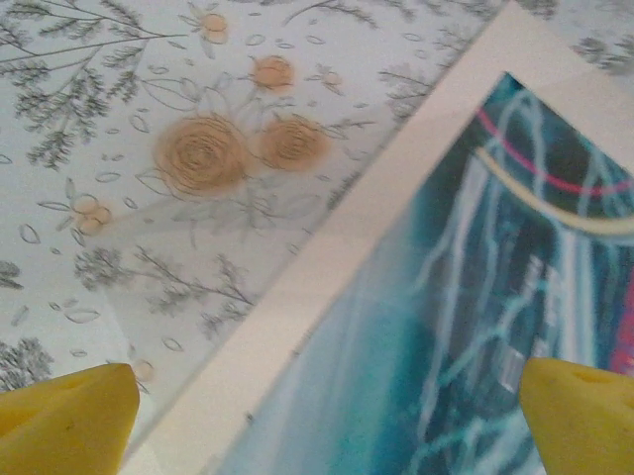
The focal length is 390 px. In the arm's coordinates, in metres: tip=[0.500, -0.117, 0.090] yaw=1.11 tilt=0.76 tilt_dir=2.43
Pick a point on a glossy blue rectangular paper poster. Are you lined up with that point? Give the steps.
Glossy blue rectangular paper poster: at (502, 266)
Going straight down, the gripper lands at: (289, 367)
Offset right in the picture ≈ 0.104 m
Offset up in the picture ≈ 0.044 m
Picture right, in the arm's axes = (cos(yaw), sin(yaw)) = (cos(1.11), sin(1.11)) = (0.445, 0.896)
Picture up, in the arm's axes = (-sin(yaw), cos(yaw)) = (-0.896, 0.445)
Move = offset right · picture right + offset up · picture up = 0.104 · (0.445, 0.896) + 0.044 · (-0.896, 0.445) = (0.007, 0.113) m
New position = tip + move = (0.500, -0.117) + (0.007, 0.113) = (0.507, -0.004) m
Distance to move = √(0.007² + 0.113²) = 0.113 m
Lined up (within 0.02 m)? 0.113 ≥ 0.02, so no
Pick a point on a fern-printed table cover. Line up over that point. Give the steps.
Fern-printed table cover: at (122, 269)
Going straight down, the gripper lands at: (289, 367)
Offset right in the picture ≈ -0.068 m
Offset up in the picture ≈ 0.038 m
Picture right, in the arm's axes = (cos(yaw), sin(yaw)) = (cos(1.11), sin(1.11)) = (0.445, 0.896)
Picture up, in the arm's axes = (-sin(yaw), cos(yaw)) = (-0.896, 0.445)
Move = offset right · picture right + offset up · picture up = -0.068 · (0.445, 0.896) + 0.038 · (-0.896, 0.445) = (-0.064, -0.044) m
New position = tip + move = (0.500, -0.117) + (-0.064, -0.044) = (0.436, -0.161) m
Distance to move = √((-0.064)² + (-0.044)²) = 0.078 m
Lined up to begin with (within 0.02 m)? 0.078 ≥ 0.02, so no
